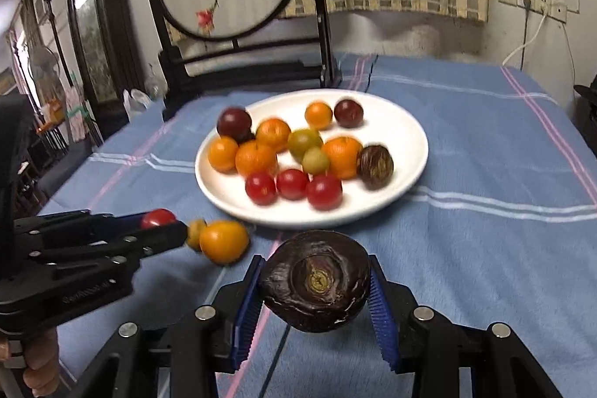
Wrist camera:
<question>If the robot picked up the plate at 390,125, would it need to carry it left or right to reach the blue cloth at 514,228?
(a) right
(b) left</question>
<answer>a</answer>
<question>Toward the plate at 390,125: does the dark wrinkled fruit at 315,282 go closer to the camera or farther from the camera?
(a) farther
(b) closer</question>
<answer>a</answer>
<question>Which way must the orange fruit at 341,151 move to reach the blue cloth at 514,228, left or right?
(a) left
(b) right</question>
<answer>b</answer>
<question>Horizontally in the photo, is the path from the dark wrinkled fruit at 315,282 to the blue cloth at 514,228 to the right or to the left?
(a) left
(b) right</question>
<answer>b</answer>
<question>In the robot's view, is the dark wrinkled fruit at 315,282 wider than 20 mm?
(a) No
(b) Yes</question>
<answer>b</answer>
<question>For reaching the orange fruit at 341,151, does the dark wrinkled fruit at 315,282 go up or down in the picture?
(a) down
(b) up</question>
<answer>b</answer>
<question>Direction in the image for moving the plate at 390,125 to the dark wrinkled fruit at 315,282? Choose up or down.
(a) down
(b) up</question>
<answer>a</answer>
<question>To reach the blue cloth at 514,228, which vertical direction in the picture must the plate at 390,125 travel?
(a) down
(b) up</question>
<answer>a</answer>
